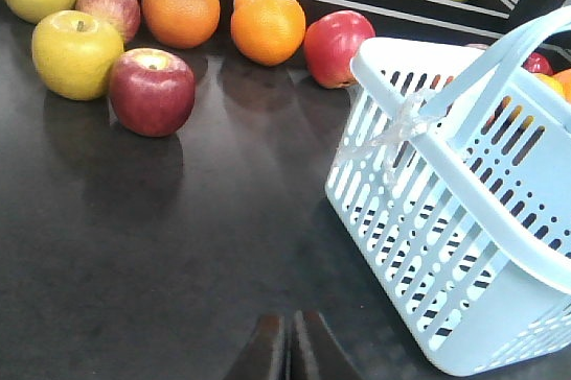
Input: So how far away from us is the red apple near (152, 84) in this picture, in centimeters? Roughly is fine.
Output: 47
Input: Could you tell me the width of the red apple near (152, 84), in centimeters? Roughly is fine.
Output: 8
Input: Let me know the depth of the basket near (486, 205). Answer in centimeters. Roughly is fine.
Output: 31
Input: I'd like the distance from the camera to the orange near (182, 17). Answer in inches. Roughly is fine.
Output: 24
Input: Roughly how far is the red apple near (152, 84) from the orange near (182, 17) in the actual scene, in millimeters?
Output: 184
